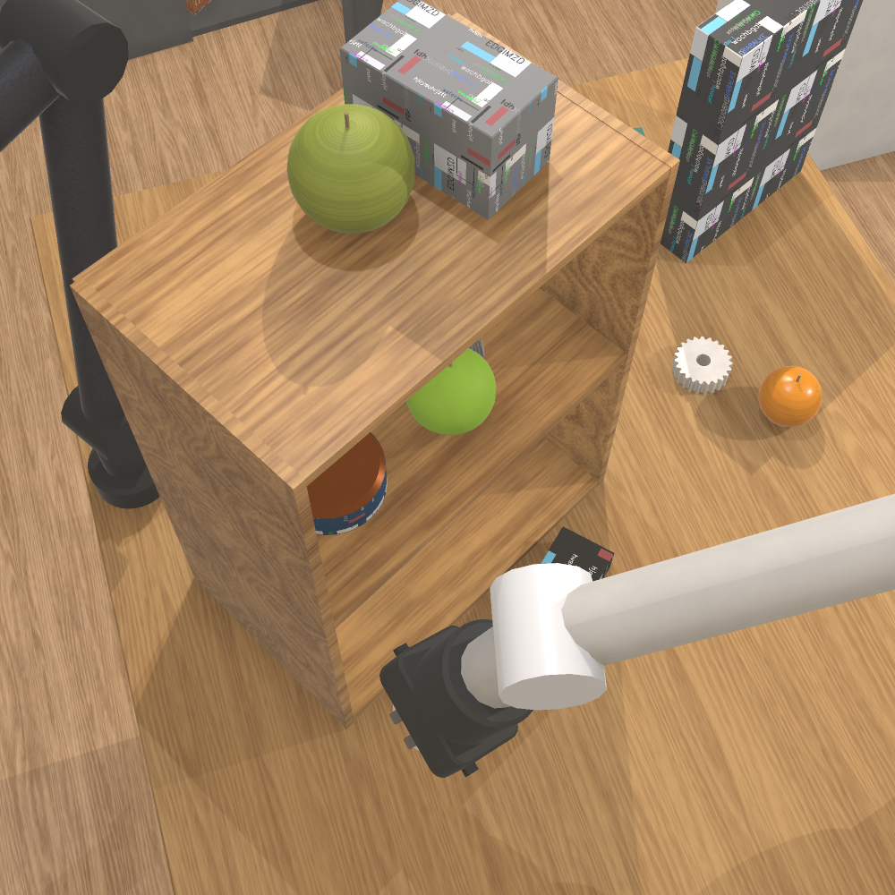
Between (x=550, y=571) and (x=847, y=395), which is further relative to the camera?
(x=847, y=395)

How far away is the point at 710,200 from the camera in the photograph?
1228mm

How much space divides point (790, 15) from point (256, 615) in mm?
705

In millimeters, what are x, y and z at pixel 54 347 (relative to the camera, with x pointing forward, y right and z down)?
(2179, -705, -179)

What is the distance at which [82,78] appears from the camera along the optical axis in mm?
777

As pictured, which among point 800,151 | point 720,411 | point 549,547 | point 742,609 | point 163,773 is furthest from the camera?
point 800,151

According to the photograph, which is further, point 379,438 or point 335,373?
point 379,438

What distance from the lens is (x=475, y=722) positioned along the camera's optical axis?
30.19 inches

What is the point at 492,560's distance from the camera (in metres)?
1.11

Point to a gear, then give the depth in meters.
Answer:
(694, 362), 1.215 meters

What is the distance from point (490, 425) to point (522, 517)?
21.8 cm

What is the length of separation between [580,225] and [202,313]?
9.49 inches

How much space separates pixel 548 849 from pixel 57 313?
2.392 ft

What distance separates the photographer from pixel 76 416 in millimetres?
1060

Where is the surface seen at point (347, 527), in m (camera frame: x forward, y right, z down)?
(0.883, -0.072, 0.058)

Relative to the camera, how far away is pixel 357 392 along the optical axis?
0.70 meters

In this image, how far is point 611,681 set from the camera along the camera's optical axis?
1067 millimetres

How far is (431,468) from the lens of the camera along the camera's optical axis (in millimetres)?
920
